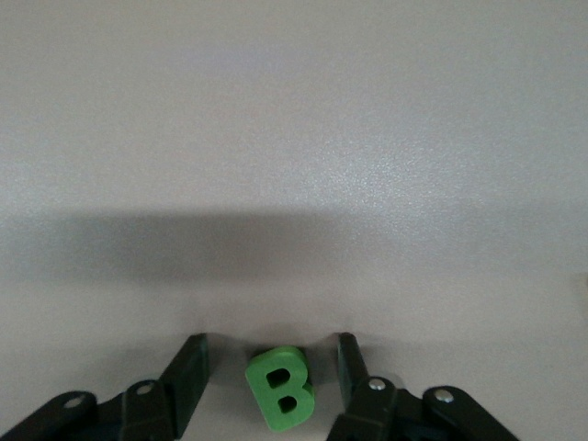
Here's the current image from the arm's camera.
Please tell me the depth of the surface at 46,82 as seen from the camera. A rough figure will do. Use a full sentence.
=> From the lens, the surface at 46,82 is about 15cm away.
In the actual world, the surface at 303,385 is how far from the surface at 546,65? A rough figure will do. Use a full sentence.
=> The surface at 546,65 lies at a distance from the surface at 303,385 of about 17cm.
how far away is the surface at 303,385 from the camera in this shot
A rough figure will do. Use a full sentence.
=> Seen from the camera, the surface at 303,385 lies at a depth of 14cm.
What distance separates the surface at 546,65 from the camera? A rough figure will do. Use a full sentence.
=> The estimated depth of the surface at 546,65 from the camera is 15cm.
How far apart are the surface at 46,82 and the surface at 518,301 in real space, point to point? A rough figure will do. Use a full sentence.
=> The distance of the surface at 46,82 from the surface at 518,301 is about 22cm.
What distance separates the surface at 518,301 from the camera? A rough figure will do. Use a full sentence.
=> From the viewpoint of this photo, the surface at 518,301 is 15cm away.
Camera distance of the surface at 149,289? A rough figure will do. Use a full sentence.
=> The camera is separated from the surface at 149,289 by 15cm.
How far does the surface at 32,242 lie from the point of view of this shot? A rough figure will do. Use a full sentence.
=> From where the picture was taken, the surface at 32,242 is about 15cm away.
